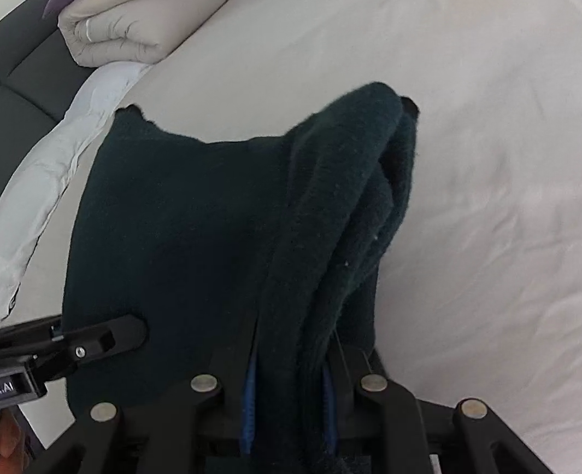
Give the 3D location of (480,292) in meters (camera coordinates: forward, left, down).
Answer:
(0.204, -0.130, 0.038)

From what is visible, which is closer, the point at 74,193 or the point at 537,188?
the point at 537,188

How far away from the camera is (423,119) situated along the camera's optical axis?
30.7 cm

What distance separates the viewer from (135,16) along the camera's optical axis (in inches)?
32.79

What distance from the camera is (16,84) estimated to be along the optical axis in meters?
0.896

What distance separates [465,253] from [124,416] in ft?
0.758

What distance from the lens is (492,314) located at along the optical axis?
19.2 centimetres

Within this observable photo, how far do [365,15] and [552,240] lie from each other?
1.606ft

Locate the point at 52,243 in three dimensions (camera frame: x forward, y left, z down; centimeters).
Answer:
(62.1, 53.3, 1.8)

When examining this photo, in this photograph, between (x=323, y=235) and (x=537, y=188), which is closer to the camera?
(x=323, y=235)

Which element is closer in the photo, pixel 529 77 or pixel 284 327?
pixel 284 327

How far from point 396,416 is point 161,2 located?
1.205 meters

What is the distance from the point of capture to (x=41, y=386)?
0.443ft

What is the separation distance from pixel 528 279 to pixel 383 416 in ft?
0.614

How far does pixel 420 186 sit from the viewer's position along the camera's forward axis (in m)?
0.270

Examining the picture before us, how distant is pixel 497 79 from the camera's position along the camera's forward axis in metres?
0.285

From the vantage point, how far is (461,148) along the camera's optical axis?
269 millimetres
